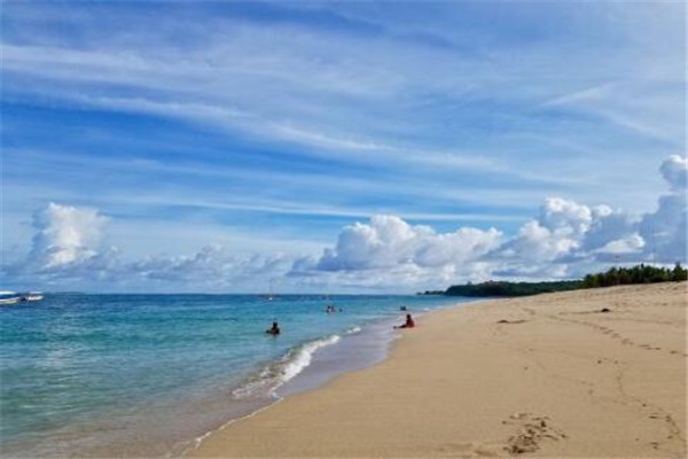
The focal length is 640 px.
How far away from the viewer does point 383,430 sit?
400 inches

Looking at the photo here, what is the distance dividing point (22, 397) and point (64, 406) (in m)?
2.19

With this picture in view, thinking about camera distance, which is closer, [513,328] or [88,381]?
[88,381]

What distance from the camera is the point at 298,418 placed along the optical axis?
11.8 m

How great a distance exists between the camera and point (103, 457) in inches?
401

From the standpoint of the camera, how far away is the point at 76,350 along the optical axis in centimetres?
3008

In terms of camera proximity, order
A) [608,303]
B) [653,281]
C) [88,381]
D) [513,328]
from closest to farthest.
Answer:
[88,381], [513,328], [608,303], [653,281]

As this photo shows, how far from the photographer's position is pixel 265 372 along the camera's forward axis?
67.9 ft

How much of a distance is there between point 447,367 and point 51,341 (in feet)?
89.0

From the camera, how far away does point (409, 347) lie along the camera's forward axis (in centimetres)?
2719

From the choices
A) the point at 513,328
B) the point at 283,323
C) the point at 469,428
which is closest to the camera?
the point at 469,428

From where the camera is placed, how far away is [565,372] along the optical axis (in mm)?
14539

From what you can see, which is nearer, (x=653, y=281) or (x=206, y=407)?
(x=206, y=407)

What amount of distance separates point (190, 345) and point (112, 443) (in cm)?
2038

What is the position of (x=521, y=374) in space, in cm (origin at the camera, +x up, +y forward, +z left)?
(-336, 1473, -410)

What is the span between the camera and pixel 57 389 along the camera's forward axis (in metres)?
17.5

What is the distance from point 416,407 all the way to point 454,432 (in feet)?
6.97

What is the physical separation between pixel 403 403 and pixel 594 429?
13.3 feet

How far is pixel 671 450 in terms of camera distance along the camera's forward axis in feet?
26.2

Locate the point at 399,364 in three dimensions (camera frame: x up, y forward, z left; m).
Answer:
(-4.25, 20.08, -1.75)

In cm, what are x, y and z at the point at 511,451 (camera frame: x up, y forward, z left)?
(-292, 837, -221)

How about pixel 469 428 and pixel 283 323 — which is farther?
pixel 283 323

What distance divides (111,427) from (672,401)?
33.6 ft
